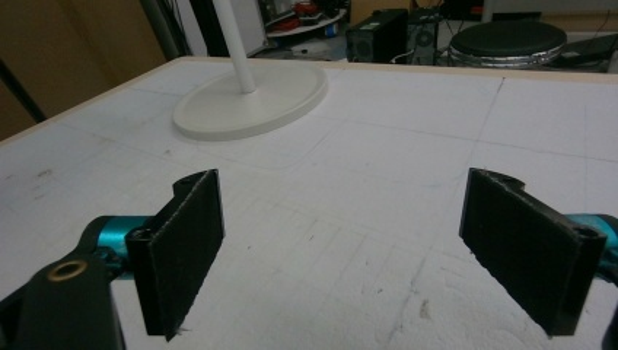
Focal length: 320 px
The distance from the camera to the spot at (486, 159) is 0.243 m.
Checking the spot at (577, 206) against the spot at (50, 15), the farther from the camera turns out to be the spot at (50, 15).
The camera is separated from the spot at (59, 171) by 0.372 m.
The spot at (439, 117) and the spot at (59, 171) are 0.429 m apart.
The direct distance between the spot at (28, 114) and the spot at (317, 136) works out to 1.680 m.
